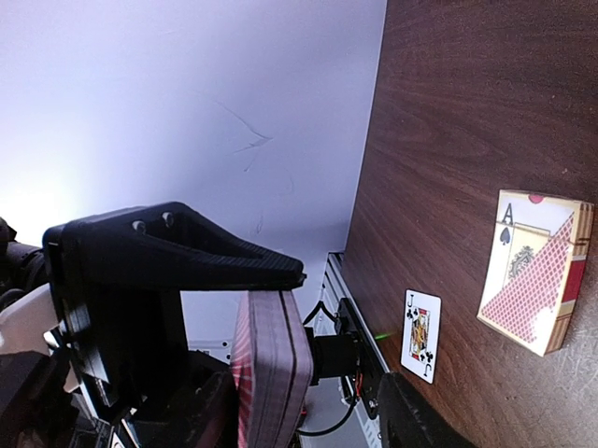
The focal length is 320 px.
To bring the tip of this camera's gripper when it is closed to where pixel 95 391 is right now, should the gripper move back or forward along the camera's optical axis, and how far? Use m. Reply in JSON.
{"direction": "forward", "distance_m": 0.019}

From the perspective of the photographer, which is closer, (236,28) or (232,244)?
(232,244)

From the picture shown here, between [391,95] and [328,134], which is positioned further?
[328,134]

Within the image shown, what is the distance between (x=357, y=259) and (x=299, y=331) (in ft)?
1.318

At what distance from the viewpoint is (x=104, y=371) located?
3.98 inches

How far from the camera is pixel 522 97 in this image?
176mm

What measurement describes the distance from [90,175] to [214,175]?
235 millimetres

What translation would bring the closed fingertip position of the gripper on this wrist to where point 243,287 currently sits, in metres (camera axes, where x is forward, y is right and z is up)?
(0.012, -0.022, 0.033)

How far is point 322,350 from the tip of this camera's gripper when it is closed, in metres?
0.333

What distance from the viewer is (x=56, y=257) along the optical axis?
0.098 m

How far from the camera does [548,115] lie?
0.512 ft

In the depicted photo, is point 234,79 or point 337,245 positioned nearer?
point 234,79

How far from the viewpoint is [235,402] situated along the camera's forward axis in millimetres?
86

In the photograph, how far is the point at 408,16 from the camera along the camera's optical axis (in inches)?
12.64

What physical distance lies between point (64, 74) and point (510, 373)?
686 millimetres

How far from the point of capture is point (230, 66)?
17.05 inches

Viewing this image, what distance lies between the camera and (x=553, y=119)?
15.2 cm

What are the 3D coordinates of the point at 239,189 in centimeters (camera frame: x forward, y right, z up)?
(52.5, -10.8, 5.4)

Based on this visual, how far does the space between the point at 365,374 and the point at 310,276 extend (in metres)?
0.260

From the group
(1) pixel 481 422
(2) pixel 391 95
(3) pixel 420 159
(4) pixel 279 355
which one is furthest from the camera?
(2) pixel 391 95

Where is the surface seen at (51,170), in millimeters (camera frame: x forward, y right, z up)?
(454, -467, 95)

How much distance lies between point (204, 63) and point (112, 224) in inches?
16.26

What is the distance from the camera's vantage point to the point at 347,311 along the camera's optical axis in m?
0.478

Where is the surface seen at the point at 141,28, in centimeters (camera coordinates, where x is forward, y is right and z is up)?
(38.2, -25.0, 29.8)

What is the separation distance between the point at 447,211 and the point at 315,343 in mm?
251

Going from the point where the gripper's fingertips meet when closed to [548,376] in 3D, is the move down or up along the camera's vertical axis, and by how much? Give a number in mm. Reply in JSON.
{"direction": "down", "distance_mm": 44}

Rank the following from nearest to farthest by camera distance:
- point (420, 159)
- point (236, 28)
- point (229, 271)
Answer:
point (229, 271) → point (420, 159) → point (236, 28)
